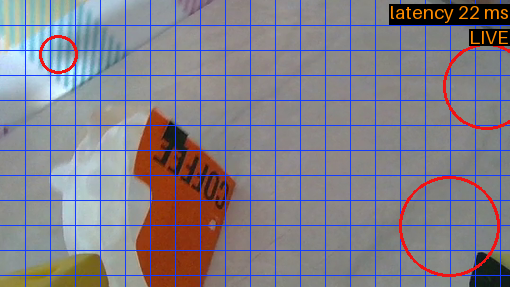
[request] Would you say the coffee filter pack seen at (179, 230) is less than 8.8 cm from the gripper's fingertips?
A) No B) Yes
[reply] A
